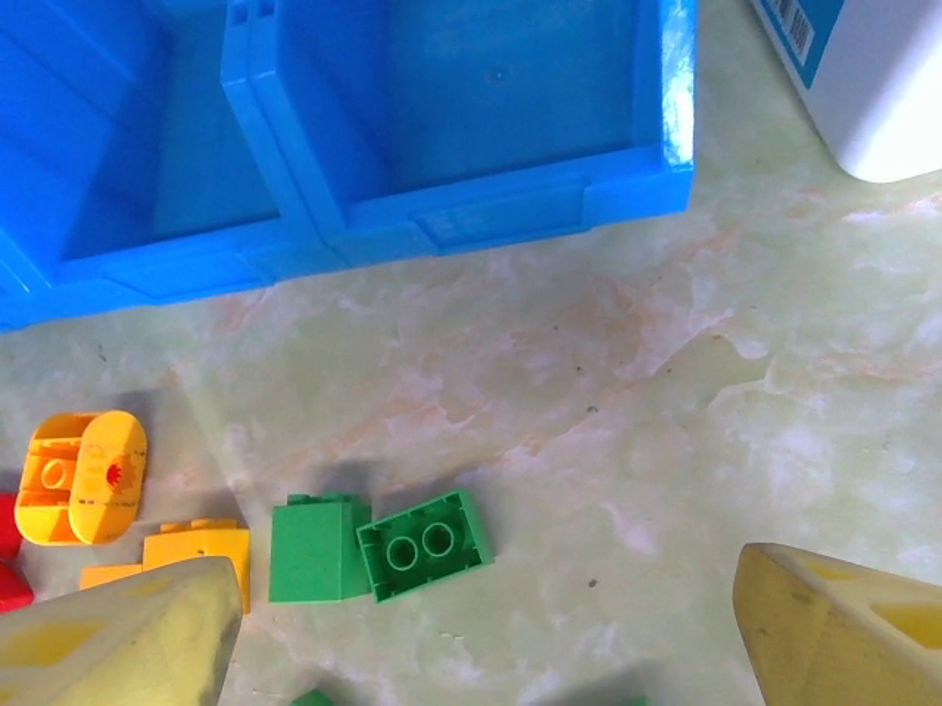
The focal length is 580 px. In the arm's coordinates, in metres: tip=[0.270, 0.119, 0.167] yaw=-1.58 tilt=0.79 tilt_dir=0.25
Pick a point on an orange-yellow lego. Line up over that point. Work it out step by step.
Orange-yellow lego: at (89, 474)
Going straight down, the gripper lands at: (579, 556)
Error right in the picture ≈ -0.215 m
Error up in the picture ≈ 0.039 m
Picture right, in the arm's axes = (cos(yaw), sin(yaw)) = (cos(-1.58), sin(-1.58)) = (-0.009, -1.000)
Picture up, in the arm's axes = (-sin(yaw), cos(yaw)) = (1.000, -0.009)
Move = error right × picture right + error up × picture up = -0.215 × (-0.009, -1.000) + 0.039 × (1.000, -0.009) = (0.041, 0.215) m
Goal = tip + move = (0.270, 0.119) + (0.041, 0.215) = (0.311, 0.334) m
Distance to move = √(0.041² + 0.215²) = 0.219 m
Lined up before moving (within 0.02 m)? 0.219 ≥ 0.02, so no
